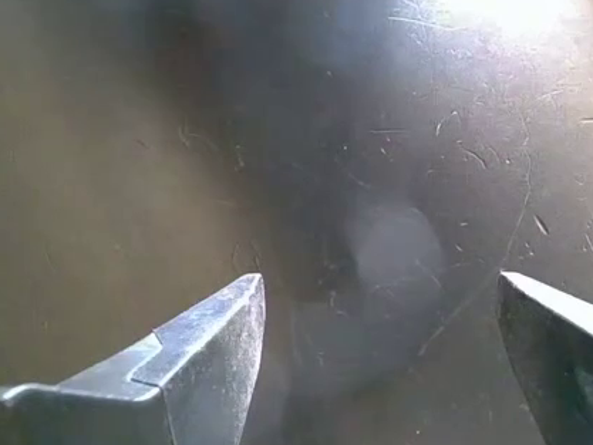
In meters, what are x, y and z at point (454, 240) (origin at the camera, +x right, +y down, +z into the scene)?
(0.078, 0.009, 0.220)

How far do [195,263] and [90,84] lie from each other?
0.360 feet

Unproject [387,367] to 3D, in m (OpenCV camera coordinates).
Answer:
(0.041, 0.065, 0.203)

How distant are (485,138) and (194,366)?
214 mm

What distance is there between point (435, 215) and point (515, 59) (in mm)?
109

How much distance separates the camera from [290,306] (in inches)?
8.32

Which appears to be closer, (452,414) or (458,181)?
(452,414)

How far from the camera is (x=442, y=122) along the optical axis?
9.38 inches

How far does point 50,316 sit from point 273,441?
0.110m

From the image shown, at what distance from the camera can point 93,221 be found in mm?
223

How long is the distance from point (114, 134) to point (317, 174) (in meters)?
0.102

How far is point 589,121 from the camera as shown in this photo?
0.785ft

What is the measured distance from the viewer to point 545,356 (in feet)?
0.265

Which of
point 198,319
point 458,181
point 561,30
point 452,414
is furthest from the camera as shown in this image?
point 561,30

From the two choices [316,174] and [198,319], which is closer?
[198,319]

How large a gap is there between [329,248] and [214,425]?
147 millimetres

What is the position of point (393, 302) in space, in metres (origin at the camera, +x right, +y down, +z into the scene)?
(0.045, 0.037, 0.212)

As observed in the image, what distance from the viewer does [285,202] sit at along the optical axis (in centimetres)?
22.6

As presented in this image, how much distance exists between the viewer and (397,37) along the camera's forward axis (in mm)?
254

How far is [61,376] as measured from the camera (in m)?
0.204

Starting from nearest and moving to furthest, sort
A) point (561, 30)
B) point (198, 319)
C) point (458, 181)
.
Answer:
1. point (198, 319)
2. point (458, 181)
3. point (561, 30)

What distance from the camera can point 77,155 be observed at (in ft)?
0.763

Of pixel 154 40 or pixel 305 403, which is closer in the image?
pixel 305 403
